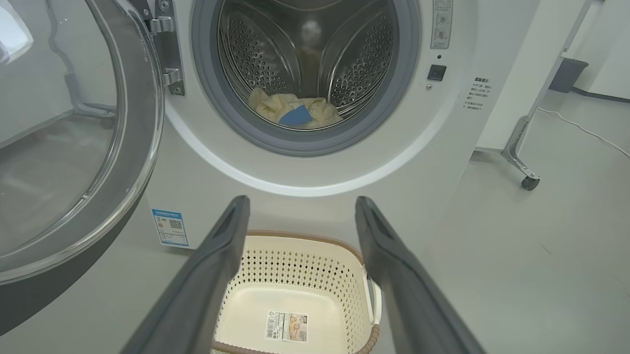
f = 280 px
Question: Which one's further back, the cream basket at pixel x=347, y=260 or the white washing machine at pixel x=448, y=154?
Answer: cream basket

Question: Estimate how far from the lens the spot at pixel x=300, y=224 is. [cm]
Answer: 57

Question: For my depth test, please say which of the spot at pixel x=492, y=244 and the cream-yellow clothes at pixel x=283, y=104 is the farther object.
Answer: spot at pixel x=492, y=244

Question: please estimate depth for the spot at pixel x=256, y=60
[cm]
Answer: 64

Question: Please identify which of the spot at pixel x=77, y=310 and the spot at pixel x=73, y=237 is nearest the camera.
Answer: spot at pixel x=73, y=237

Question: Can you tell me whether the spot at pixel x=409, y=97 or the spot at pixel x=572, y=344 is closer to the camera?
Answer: spot at pixel x=409, y=97

